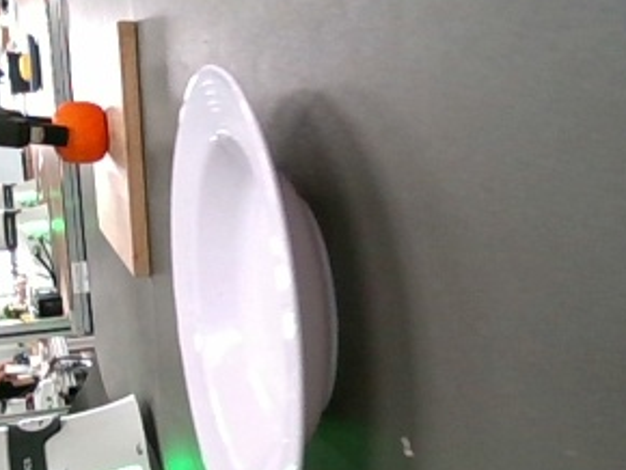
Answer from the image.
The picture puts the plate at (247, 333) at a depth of 0.413 metres.
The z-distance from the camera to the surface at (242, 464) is 0.394 metres.
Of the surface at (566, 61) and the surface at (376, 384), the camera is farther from the surface at (376, 384).
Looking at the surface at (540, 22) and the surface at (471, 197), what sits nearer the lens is the surface at (540, 22).
